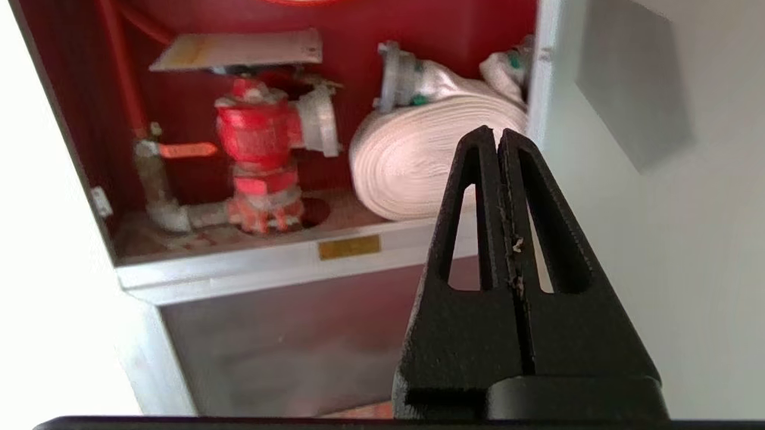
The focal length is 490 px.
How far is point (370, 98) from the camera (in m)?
0.78
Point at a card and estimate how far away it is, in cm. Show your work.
Position in the image: (238, 51)
Edge pixels: (163, 53), (321, 46)
Size in the image = √((321 - 163)² + (53 - 46)²) = 158 px
Physical size ≈ 19.5 cm
Depth = focal length × physical size / size in the image = 490 × 19.5 / 158 = 60.5 cm
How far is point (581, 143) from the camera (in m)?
0.62
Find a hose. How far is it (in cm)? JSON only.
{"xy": [422, 154], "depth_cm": 71.7}
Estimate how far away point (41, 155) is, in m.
0.58
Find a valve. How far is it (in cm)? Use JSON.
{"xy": [260, 135], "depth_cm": 66.8}
